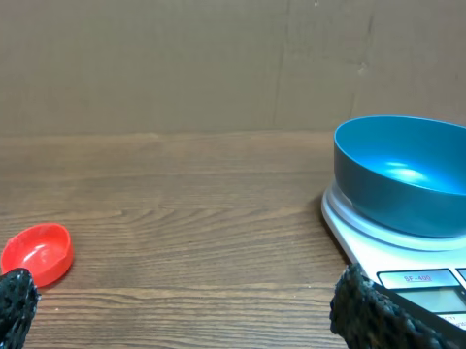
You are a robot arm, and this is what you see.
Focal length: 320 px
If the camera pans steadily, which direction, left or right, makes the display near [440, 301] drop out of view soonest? left
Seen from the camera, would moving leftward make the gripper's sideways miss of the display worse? yes
